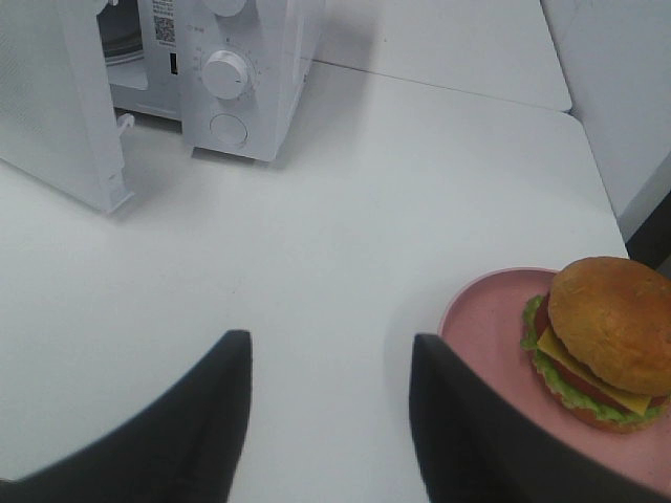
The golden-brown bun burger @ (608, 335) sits 35.9 cm from the camera.
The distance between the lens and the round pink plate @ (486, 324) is 42.7 cm.
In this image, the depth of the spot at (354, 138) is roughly 57.9 cm.
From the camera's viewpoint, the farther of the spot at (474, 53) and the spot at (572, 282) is the spot at (474, 53).
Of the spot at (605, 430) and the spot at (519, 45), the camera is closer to the spot at (605, 430).
